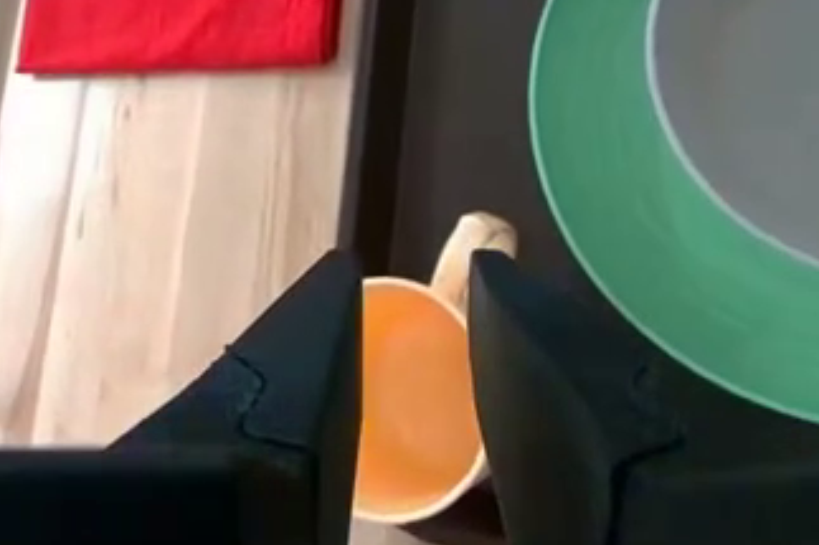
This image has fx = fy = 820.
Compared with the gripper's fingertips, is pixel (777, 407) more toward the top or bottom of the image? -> Pixel (777, 407) is nearer the bottom of the image than the gripper's fingertips.
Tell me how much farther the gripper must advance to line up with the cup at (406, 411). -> Measured along the approach axis, the fingertips are short of the cup at (406, 411) by 6.8 inches.
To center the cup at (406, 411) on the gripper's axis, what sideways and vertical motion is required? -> To line the gripper up with the cup at (406, 411) in its own frame, it should move 0.4 inches to the right and 5.9 inches down.
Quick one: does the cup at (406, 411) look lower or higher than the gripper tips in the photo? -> The cup at (406, 411) is lower in the photo.
